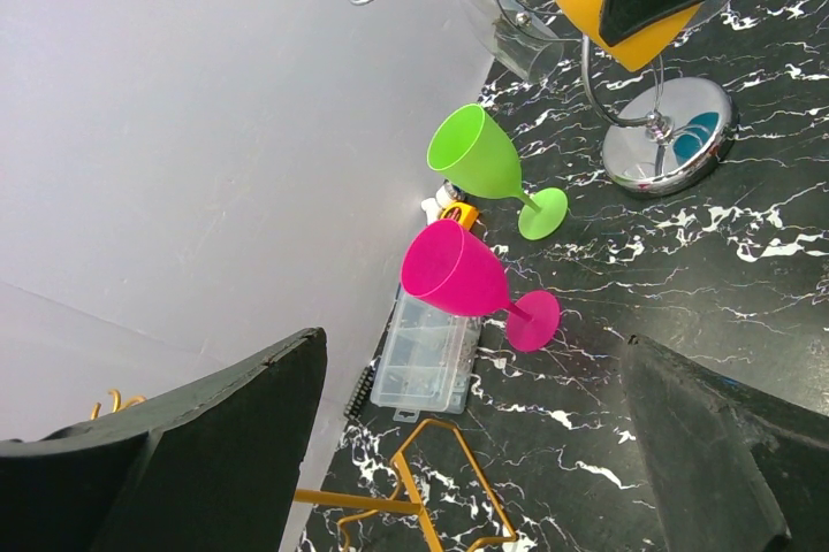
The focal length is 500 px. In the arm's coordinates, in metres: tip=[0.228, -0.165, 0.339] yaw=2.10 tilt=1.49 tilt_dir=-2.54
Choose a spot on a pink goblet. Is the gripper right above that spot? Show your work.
Pink goblet: pixel (449, 286)
Where the gripper would land: (762, 495)
Gap right in the image ≈ -0.172 m
Gap up in the image ≈ 0.173 m
Image right, in the arm's axes = (cos(yaw), sin(yaw)) = (cos(2.10), sin(2.10)) = (-0.505, 0.863)
Image up, in the arm's axes = (-sin(yaw), cos(yaw)) = (-0.863, -0.505)
Move = gap right * image right + gap up * image up = -0.172 * (-0.505, 0.863) + 0.173 * (-0.863, -0.505) = (-0.062, -0.236) m
Target = tip + move = (0.228, -0.165) + (-0.062, -0.236) = (0.166, -0.401) m
Length of the move = sqrt((-0.062)^2 + (-0.236)^2) = 0.244 m
Lined up (within 0.02 m)? 0.244 >= 0.02, so no
